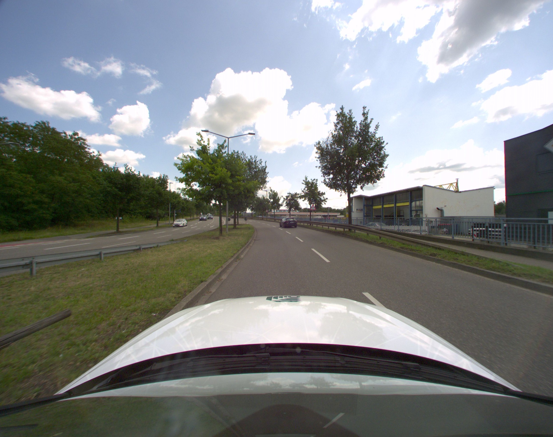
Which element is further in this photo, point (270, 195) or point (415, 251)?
point (270, 195)

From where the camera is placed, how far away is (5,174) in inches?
843

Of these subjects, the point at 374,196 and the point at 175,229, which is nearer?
the point at 175,229

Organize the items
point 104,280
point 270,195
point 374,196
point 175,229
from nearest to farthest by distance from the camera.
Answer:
1. point 104,280
2. point 175,229
3. point 374,196
4. point 270,195

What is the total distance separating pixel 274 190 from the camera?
53.8 m

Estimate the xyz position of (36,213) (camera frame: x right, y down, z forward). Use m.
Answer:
(-28.60, -0.39, 24.26)

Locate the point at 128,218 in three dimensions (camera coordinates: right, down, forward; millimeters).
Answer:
(-32023, 233, 43588)

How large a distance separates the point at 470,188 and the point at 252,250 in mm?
32865

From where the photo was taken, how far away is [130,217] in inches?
1727

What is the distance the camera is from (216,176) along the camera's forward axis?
520 inches

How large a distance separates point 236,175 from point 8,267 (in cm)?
1134

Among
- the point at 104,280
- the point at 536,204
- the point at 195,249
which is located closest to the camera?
the point at 104,280

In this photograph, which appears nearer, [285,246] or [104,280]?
[104,280]

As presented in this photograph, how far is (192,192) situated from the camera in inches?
522

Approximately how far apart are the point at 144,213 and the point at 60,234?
30579 mm

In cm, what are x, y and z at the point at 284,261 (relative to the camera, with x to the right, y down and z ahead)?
(13, 150, 703)

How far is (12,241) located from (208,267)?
24732 millimetres

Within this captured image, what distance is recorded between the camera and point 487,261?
535 cm

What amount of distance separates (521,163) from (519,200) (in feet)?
8.07

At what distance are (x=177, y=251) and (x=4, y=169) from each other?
2699 centimetres

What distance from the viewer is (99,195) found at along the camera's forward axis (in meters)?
22.8

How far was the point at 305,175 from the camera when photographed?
29140 millimetres

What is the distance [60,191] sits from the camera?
25.8 metres
